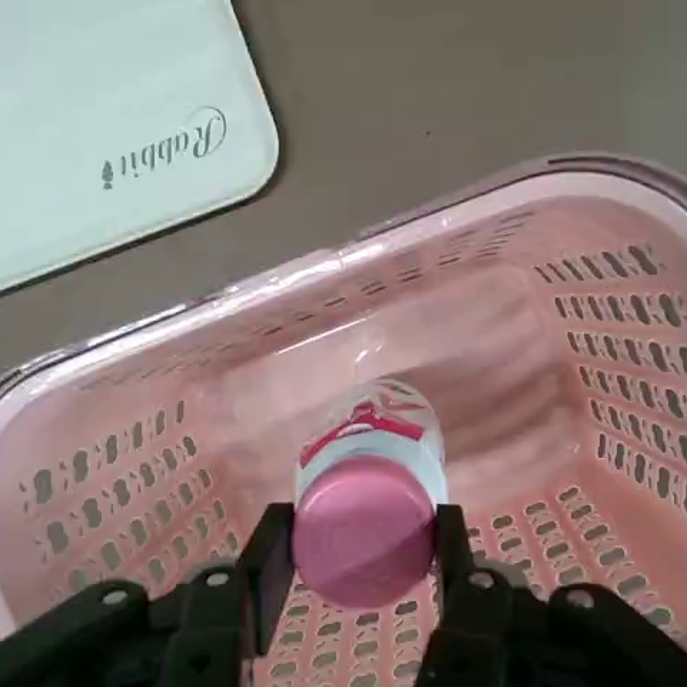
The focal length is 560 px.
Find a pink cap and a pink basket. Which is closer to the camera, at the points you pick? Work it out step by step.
Pink cap: at (367, 514), depth ≈ 13.9 cm
Pink basket: at (576, 311), depth ≈ 30.1 cm
Depths: 13.9 < 30.1
Answer: pink cap
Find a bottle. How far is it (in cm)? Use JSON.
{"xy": [369, 478], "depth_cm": 14.0}
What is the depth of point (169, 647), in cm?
8.2
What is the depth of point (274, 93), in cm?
34.1
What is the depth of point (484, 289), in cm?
34.4
